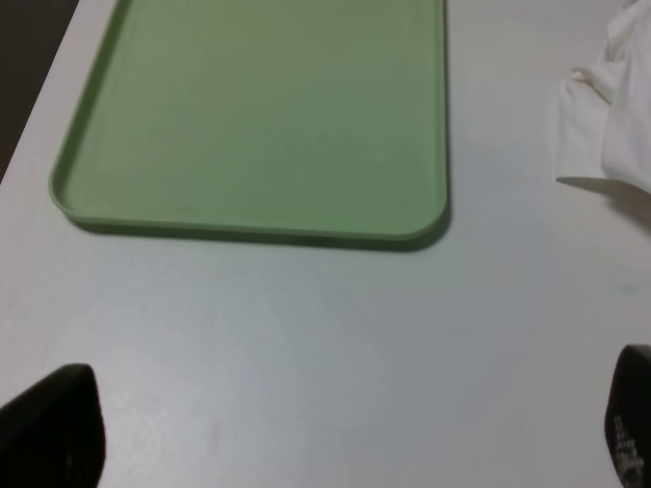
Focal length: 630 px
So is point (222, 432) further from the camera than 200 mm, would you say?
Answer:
Yes
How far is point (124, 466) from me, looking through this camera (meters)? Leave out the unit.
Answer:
0.334
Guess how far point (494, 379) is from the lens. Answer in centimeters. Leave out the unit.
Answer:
35.5
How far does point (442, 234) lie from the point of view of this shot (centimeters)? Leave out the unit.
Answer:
40.6
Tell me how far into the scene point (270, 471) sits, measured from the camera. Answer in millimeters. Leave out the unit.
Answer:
333
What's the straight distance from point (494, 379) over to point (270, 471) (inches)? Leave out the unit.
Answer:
5.2
